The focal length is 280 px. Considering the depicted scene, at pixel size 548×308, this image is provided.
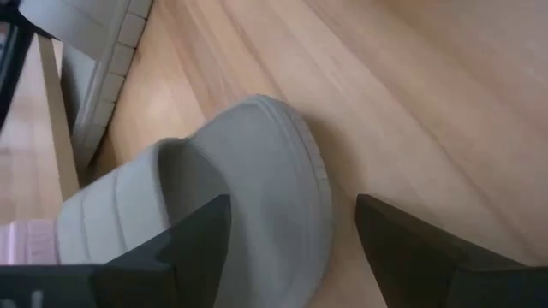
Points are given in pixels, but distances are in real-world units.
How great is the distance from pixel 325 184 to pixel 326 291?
5.4 cm

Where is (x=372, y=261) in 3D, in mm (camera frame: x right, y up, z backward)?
(34, -36, -94)

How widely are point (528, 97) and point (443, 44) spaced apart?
0.032 meters

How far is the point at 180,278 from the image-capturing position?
58mm

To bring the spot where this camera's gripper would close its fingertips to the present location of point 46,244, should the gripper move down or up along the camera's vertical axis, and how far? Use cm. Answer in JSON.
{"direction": "down", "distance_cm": 3.1}

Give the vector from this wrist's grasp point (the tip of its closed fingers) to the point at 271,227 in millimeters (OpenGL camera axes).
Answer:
(-11, -9, 0)

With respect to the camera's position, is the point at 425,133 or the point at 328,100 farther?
the point at 328,100

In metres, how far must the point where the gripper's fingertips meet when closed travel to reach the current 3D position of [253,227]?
0.022

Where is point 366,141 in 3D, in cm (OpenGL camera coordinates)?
(3.9, 0.6, -11.6)

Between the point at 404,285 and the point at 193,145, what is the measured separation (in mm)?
107

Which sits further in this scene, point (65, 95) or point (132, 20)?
point (65, 95)

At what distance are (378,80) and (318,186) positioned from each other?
0.053m

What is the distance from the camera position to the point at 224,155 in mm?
128

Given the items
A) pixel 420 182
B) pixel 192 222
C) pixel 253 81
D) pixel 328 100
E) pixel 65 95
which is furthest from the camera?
pixel 65 95

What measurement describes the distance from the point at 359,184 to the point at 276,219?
3.8 centimetres

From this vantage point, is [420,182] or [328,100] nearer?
[420,182]

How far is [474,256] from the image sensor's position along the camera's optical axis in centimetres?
6.1

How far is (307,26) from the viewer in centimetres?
13.6

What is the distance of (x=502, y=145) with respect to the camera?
3.51 inches

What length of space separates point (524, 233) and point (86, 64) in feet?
0.963

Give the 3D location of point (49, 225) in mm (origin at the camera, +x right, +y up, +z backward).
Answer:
(-136, -42, -167)

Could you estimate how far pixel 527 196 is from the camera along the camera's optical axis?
0.279 ft

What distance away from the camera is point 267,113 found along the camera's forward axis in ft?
0.373

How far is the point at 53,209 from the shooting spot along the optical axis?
21.0 centimetres

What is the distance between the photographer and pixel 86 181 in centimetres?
28.2

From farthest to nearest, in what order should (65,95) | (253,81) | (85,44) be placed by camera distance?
(65,95) > (85,44) > (253,81)

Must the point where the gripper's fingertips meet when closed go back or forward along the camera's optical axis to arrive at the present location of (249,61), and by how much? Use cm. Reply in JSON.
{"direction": "forward", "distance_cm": 4.9}
